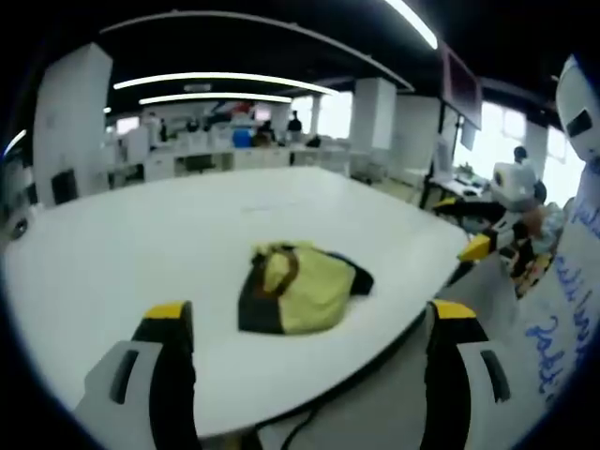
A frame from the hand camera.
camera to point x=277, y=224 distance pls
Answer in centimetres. about 58.4 cm
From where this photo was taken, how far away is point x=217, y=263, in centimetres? about 38.7 cm
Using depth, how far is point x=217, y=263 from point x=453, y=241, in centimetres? about 74.4 cm
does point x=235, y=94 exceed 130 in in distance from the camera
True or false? true
